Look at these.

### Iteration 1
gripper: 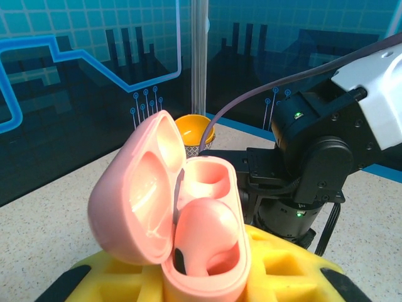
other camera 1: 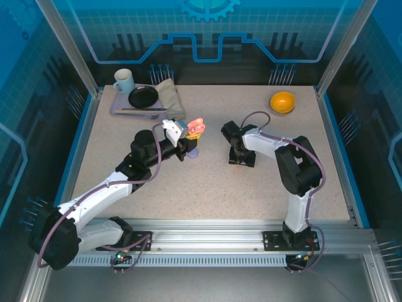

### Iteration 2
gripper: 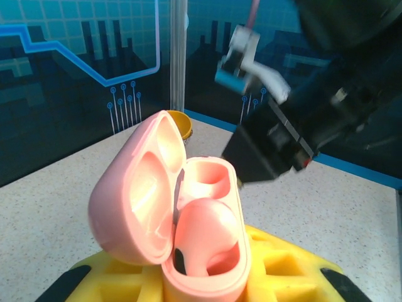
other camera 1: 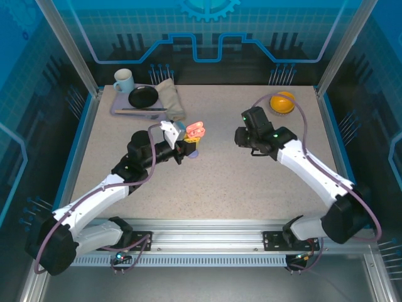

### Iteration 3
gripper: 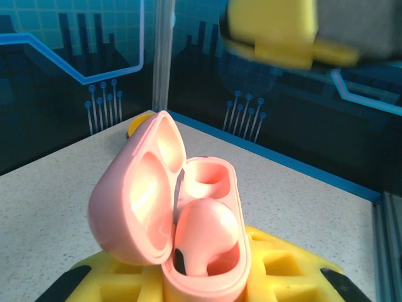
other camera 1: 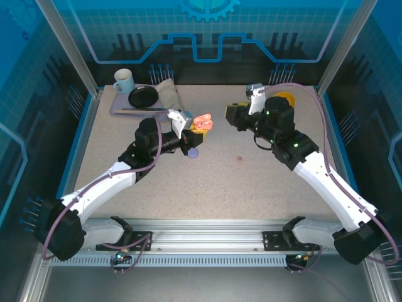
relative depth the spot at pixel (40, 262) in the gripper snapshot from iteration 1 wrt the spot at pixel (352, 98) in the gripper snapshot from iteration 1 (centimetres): 21.9
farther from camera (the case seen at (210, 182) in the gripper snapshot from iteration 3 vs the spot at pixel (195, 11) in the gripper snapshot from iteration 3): spot at pixel (195, 11) in the gripper snapshot from iteration 3
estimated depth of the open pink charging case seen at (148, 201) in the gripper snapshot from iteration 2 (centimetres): 5.9
